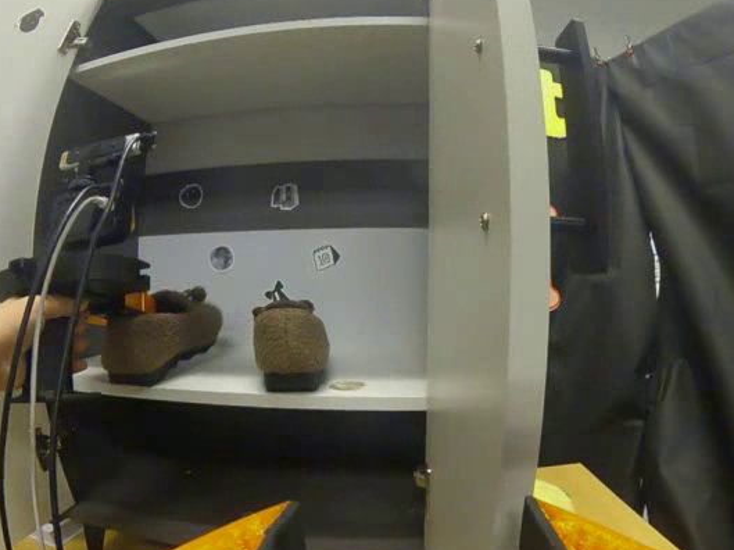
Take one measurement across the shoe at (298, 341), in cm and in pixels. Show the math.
Actual span ≈ 7.6 cm
Edges: (253, 341), (328, 341)
Apparent span = 328 - 253 = 75 px
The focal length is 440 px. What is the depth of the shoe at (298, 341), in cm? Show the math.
Depth = focal length · actual span / apparent span = 440 · 7.6 / 75 = 44.6 cm
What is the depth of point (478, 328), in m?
0.202
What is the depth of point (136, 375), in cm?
40.1
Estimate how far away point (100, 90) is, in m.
0.435
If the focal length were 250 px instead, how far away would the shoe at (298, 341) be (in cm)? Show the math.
Depth = focal length · actual span / apparent span = 250 · 7.6 / 75 = 25.3 cm
